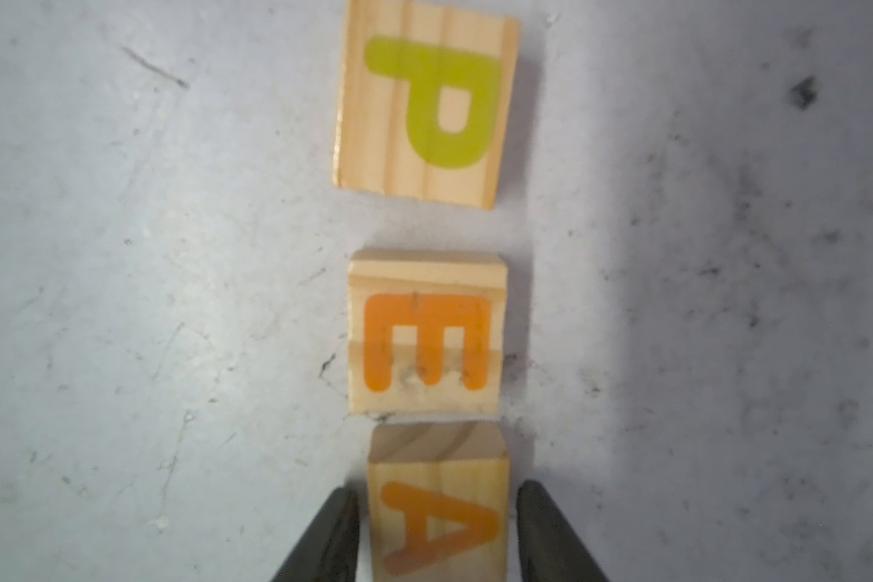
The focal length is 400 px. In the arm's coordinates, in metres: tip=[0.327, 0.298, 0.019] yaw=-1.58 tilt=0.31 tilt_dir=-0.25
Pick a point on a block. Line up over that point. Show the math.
Block: at (430, 59)
Where the gripper would land: (435, 506)
Offset right in the image ≈ -0.003 m
Offset up in the image ≈ 0.088 m
Image right, in the arm's axes = (cos(yaw), sin(yaw)) = (cos(-1.58), sin(-1.58)) = (-0.009, -1.000)
Image up, in the arm's axes = (-sin(yaw), cos(yaw)) = (1.000, -0.009)
Move = offset right × image right + offset up × image up = -0.003 × (-0.009, -1.000) + 0.088 × (1.000, -0.009) = (0.088, 0.002) m
New position = tip + move = (0.327, 0.298) + (0.088, 0.002) = (0.415, 0.300) m
Distance to move = √(0.088² + 0.002²) = 0.088 m
Lined up before moving (within 0.02 m)? 0.088 ≥ 0.02, so no
